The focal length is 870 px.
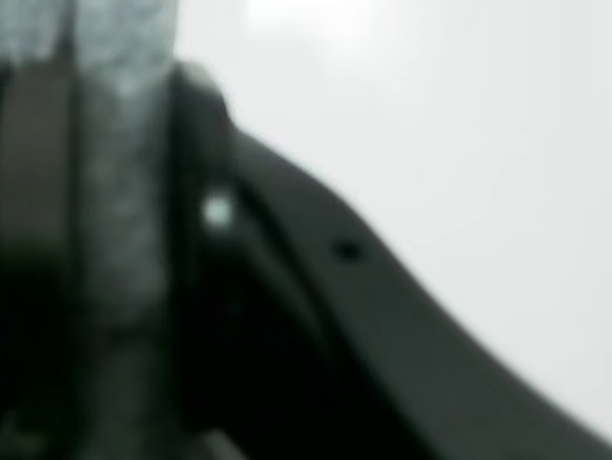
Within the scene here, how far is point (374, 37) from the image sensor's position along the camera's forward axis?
0.467 feet

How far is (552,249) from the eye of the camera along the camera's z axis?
136mm

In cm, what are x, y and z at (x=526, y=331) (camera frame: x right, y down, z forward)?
(3.0, 1.4, 13.5)

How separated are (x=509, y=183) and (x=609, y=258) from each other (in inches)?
0.66

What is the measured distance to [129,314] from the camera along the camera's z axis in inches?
3.75

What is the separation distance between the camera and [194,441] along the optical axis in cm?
9.5

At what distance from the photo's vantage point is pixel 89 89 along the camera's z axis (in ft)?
0.33

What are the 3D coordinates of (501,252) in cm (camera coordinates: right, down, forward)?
(2.7, 0.3, 13.6)

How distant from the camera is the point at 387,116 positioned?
140 mm

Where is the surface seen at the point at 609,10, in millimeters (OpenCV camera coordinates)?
(43, -33, 139)

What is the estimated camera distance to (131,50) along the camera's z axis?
10.2 cm

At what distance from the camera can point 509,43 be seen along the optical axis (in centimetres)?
14.0

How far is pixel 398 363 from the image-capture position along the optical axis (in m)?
0.07
